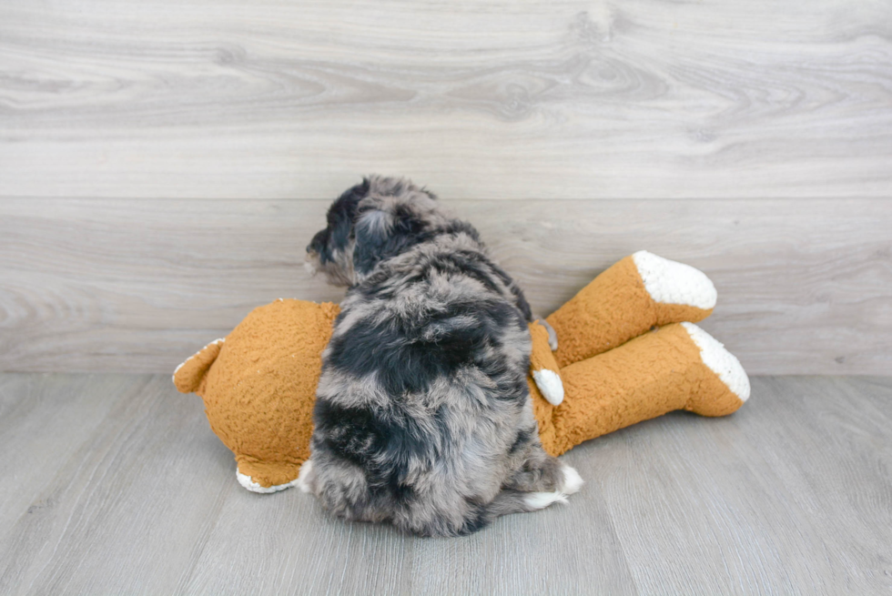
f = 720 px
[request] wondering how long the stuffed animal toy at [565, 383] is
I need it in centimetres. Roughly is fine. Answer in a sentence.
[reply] The estimate for the length of the stuffed animal toy at [565, 383] is 38 cm.
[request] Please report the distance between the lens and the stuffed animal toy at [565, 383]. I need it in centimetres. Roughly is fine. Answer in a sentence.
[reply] Along the camera's viewing axis, the stuffed animal toy at [565, 383] is 52 cm out.
